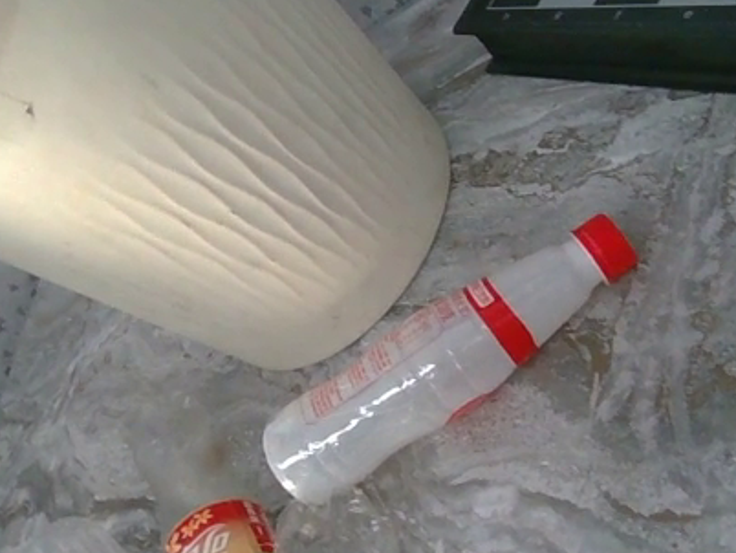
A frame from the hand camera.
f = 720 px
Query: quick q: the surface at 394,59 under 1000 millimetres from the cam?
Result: yes
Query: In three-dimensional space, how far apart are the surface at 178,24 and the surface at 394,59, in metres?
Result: ~0.295 metres
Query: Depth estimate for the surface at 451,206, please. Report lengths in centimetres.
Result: ~45.4 centimetres
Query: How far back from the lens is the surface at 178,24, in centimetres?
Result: ~30.8 centimetres
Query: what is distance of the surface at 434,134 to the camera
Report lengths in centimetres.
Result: ~46.0 centimetres
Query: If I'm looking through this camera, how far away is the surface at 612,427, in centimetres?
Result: ~31.5 centimetres
